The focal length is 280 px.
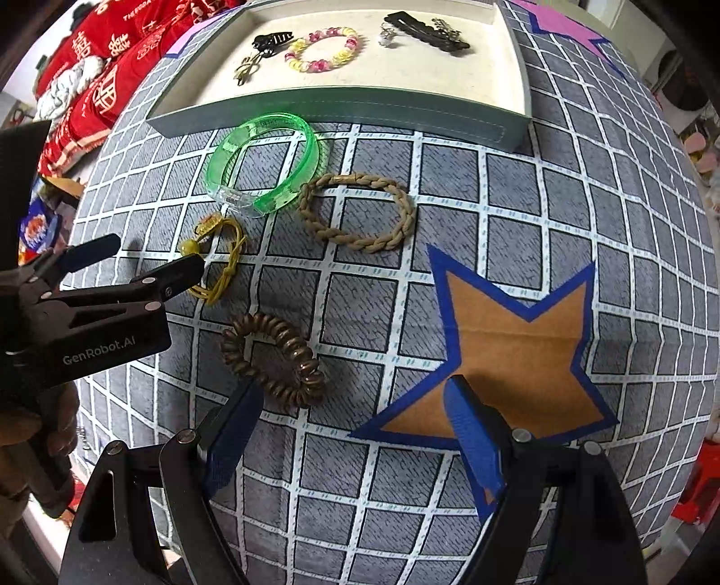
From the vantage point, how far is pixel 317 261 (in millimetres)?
143

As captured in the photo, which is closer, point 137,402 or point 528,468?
point 528,468

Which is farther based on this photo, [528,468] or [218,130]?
[218,130]

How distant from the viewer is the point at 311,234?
145mm

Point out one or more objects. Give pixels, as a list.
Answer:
- green bangle (266, 166)
- braided tan hair tie (357, 211)
- brown spiral hair tie (274, 355)

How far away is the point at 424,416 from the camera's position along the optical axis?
12.7 cm

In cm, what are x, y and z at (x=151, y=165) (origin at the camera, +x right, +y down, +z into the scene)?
(-18.7, -13.2, 18.2)

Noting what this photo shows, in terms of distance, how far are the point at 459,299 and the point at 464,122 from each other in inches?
3.92

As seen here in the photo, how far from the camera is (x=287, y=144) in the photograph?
155 millimetres

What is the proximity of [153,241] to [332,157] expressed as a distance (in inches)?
5.82

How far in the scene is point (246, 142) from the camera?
0.16 metres

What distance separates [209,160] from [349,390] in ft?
0.57

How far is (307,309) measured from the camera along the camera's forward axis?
0.14 meters

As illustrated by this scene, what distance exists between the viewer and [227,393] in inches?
5.75

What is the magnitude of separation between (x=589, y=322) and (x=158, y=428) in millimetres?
294

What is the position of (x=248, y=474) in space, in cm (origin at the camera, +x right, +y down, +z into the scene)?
(-6.4, 10.3, 13.9)

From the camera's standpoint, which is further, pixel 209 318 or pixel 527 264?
pixel 209 318

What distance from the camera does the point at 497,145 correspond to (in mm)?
128
